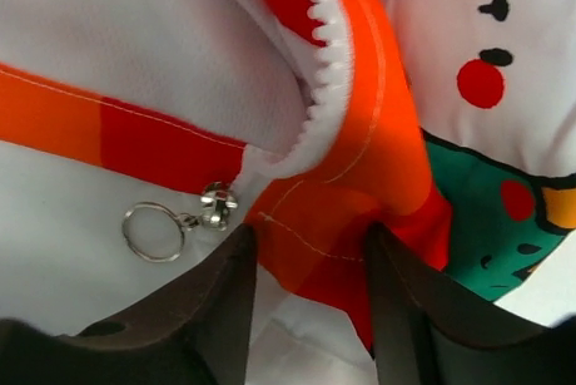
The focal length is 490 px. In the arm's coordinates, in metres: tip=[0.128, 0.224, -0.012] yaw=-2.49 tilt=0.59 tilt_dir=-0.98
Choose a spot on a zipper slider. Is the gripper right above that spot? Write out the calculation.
Zipper slider: pixel (217, 200)
Going straight down, the gripper lands at: (310, 236)
Error right in the image ≈ -0.027 m
Error up in the image ≈ 0.011 m
Image right, in the arm's axes = (cos(yaw), sin(yaw)) = (cos(-2.49), sin(-2.49)) = (-0.795, -0.606)
Image up, in the arm's axes = (-sin(yaw), cos(yaw)) = (0.606, -0.795)
Move = error right * image right + error up * image up = -0.027 * (-0.795, -0.606) + 0.011 * (0.606, -0.795) = (0.028, 0.008) m
Target = tip + move = (0.128, 0.224) + (0.028, 0.008) = (0.156, 0.232) m
Distance to move = sqrt(0.028^2 + 0.008^2) = 0.029 m
Lined up (within 0.02 m)? 0.029 >= 0.02, so no
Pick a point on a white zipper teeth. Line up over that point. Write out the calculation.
White zipper teeth: pixel (326, 114)
Going straight down, the gripper lands at: (310, 236)
Error right in the image ≈ 0.002 m
Error up in the image ≈ 0.042 m
Image right, in the arm's axes = (cos(yaw), sin(yaw)) = (cos(-2.49), sin(-2.49)) = (-0.795, -0.606)
Image up, in the arm's axes = (-sin(yaw), cos(yaw)) = (0.606, -0.795)
Move = error right * image right + error up * image up = 0.002 * (-0.795, -0.606) + 0.042 * (0.606, -0.795) = (0.024, -0.035) m
Target = tip + move = (0.128, 0.224) + (0.024, -0.035) = (0.152, 0.189) m
Distance to move = sqrt(0.024^2 + (-0.035)^2) = 0.042 m
Lined up before moving (within 0.02 m)? 0.042 >= 0.02, so no
